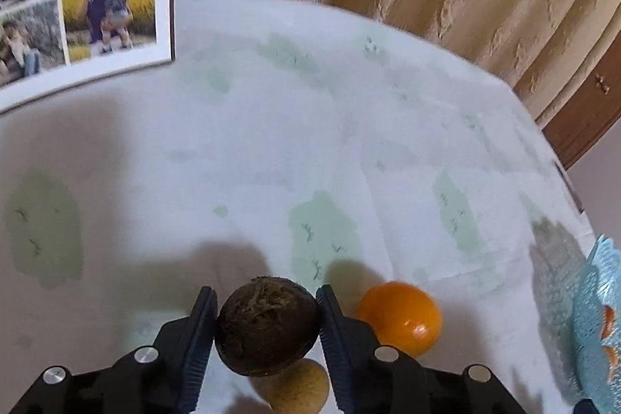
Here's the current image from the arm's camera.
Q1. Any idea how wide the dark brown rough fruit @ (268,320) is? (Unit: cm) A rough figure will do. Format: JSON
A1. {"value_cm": 4}

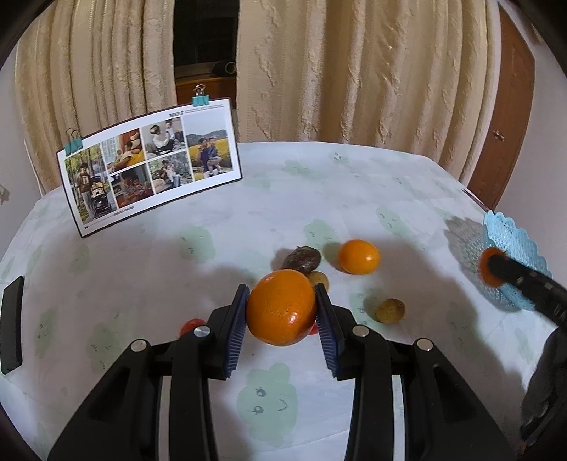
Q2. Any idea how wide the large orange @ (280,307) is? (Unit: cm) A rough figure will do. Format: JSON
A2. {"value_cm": 3}

